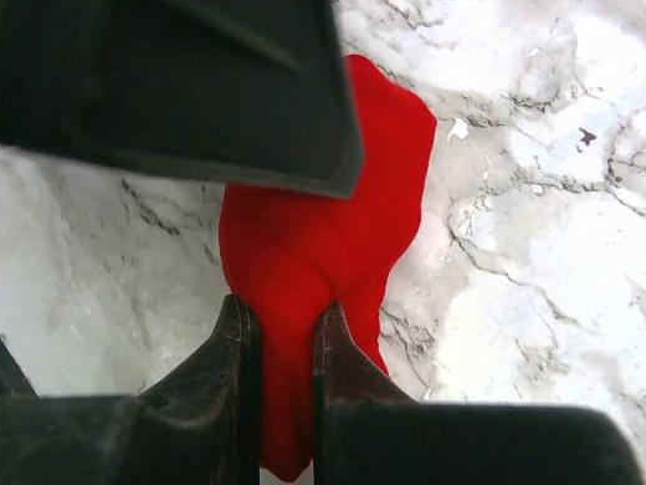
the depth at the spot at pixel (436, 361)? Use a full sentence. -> The spot at pixel (436, 361) sits 16.5 centimeters from the camera.
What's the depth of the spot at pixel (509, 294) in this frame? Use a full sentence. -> Measured from the camera, the spot at pixel (509, 294) is 16.9 centimeters away.
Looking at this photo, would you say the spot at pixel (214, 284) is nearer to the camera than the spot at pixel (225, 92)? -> No
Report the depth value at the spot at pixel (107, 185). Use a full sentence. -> The spot at pixel (107, 185) lies at roughly 17.8 centimeters from the camera.
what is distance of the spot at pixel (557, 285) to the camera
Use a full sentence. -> From the viewpoint of this photo, the spot at pixel (557, 285) is 16.9 centimeters away.
